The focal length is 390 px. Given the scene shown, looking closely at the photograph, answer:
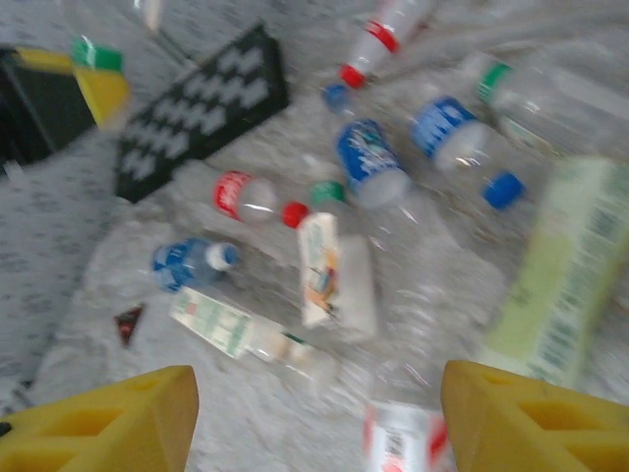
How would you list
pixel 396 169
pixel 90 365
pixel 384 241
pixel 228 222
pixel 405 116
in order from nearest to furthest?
pixel 396 169 < pixel 384 241 < pixel 405 116 < pixel 228 222 < pixel 90 365

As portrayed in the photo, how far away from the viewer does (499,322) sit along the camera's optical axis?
10.62 inches

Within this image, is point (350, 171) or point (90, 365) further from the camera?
point (90, 365)

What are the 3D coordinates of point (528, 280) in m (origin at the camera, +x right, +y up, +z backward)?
(0.149, -0.031, -0.268)

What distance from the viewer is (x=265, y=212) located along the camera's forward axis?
0.486m

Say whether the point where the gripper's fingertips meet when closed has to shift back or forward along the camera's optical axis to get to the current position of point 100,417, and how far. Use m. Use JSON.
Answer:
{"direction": "back", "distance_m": 0.022}

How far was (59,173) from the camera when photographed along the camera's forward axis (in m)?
0.697

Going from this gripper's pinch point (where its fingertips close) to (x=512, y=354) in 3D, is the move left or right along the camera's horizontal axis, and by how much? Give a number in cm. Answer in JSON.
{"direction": "right", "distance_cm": 12.8}

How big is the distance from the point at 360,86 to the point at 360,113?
1.75 inches

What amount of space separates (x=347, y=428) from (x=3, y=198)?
0.665 m

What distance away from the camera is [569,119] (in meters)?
0.311

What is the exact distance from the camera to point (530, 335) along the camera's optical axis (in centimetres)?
24.9

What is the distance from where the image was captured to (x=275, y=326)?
40.7cm

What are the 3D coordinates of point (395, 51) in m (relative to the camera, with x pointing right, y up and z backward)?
(0.104, 0.240, -0.496)

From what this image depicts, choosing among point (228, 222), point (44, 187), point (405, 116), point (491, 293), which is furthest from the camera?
point (44, 187)

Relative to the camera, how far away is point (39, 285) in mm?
690

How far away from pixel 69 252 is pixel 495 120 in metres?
0.749

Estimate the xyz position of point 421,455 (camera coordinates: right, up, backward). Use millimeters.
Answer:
(71, -147, -256)

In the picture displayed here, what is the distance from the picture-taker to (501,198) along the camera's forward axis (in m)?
0.328

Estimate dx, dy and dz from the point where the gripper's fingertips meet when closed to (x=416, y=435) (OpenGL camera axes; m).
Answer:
(0.068, -0.101, -0.168)

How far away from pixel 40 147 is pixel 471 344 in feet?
1.161

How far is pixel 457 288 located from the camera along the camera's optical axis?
34.6 cm

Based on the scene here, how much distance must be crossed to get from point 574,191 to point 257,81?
1.488ft

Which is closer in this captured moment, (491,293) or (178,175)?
(491,293)

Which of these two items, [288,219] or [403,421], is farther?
[288,219]

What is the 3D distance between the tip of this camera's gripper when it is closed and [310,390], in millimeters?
309

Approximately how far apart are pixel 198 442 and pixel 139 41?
768 mm
